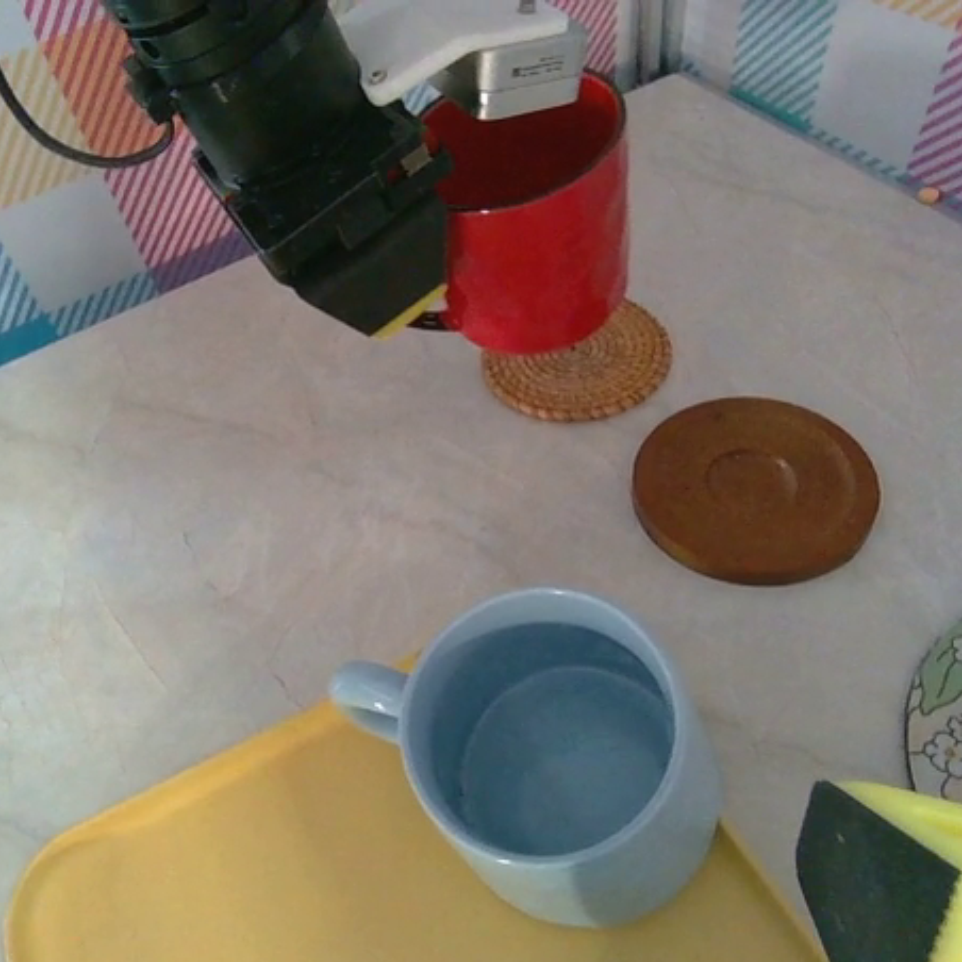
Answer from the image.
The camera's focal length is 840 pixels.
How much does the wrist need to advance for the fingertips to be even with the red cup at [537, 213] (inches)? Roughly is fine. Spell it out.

Nine inches

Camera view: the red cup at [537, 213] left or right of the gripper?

Right

